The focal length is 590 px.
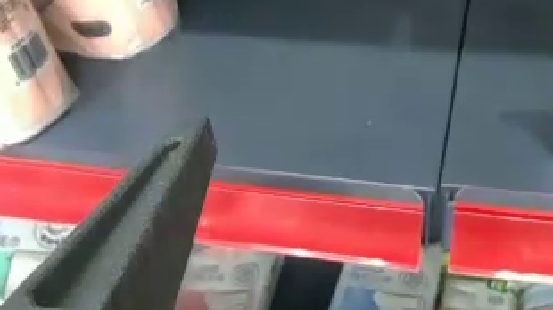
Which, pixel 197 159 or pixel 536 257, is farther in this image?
pixel 536 257

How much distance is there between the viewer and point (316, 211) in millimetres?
345

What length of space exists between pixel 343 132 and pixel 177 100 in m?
0.121

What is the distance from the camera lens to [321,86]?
39.8cm

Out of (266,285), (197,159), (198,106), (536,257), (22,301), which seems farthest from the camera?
(266,285)

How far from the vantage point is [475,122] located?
13.73 inches

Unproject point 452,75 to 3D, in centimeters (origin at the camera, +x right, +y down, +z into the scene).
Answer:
(12.3, -5.5, 38.6)

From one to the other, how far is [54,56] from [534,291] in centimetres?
59.0

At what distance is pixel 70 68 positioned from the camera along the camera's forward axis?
0.455 meters

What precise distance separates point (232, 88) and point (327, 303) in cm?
47.1

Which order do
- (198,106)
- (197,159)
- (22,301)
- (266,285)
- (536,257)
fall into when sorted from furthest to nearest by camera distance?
(266,285) > (198,106) > (536,257) > (197,159) > (22,301)

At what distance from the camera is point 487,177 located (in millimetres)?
314

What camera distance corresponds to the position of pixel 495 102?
14.09 inches

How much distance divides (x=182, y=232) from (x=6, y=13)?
0.987 ft

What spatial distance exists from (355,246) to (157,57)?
0.212 m

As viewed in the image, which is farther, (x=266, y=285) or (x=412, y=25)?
(x=266, y=285)

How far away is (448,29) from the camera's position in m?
0.427

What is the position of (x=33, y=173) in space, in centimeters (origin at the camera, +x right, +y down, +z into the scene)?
(-14.8, 1.2, 39.6)

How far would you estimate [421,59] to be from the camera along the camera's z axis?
1.330ft

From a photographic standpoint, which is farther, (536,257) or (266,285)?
(266,285)

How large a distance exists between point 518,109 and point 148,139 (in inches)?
9.37

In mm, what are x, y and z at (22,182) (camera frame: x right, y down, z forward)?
(-157, 18, 402)

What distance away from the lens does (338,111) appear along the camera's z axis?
0.378 metres
